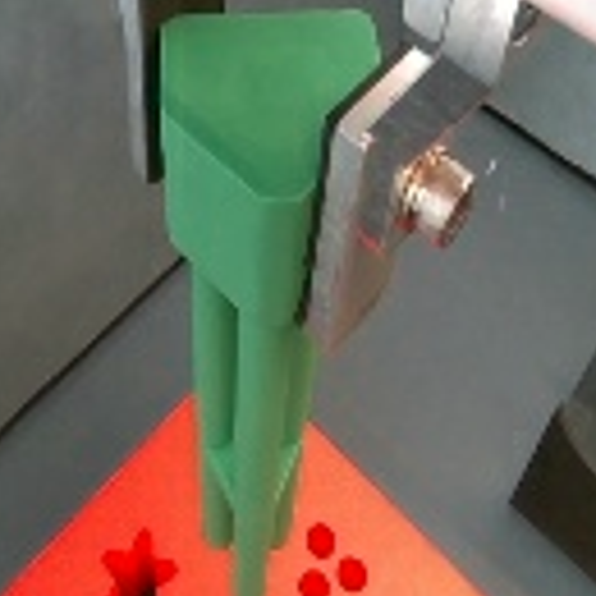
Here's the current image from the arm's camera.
A straight line from the surface at (x=263, y=61) to the surface at (x=194, y=162) would be 0.020 metres long.
A straight line from the surface at (x=579, y=66) to the surface at (x=204, y=185) would be 0.527 metres long.
A straight line from the surface at (x=107, y=589) to the surface at (x=529, y=538) would be 0.248 metres long.
The depth of the surface at (x=579, y=52) exceeds that of the surface at (x=204, y=185) by 0.457 metres.
The surface at (x=529, y=538) is more remote from the camera than the surface at (x=263, y=61) by 0.298 metres.
The depth of the surface at (x=579, y=66) is 0.591 metres.
